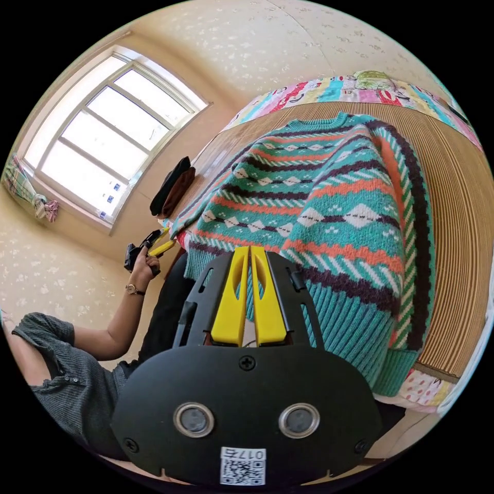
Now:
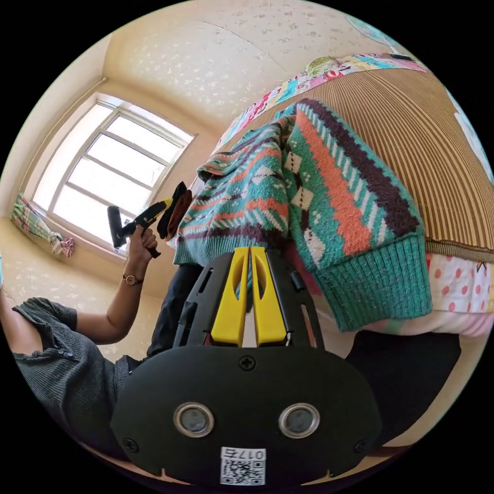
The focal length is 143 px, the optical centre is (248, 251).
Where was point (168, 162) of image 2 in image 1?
[172, 126]
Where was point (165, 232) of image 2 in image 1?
[158, 211]
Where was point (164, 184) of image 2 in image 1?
[164, 151]
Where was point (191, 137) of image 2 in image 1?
[205, 104]
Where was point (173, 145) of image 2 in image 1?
[183, 109]
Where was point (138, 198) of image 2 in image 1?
[132, 161]
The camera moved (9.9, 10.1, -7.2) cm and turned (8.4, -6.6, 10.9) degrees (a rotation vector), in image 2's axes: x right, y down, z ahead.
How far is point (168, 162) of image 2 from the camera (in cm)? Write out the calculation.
Match in image 1: (172, 126)
Lens distortion: too large to triangulate
Depth ~ 157.5 cm
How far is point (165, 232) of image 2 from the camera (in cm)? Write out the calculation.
Match in image 1: (158, 211)
Lens distortion: too large to triangulate
Depth ~ 90.0 cm
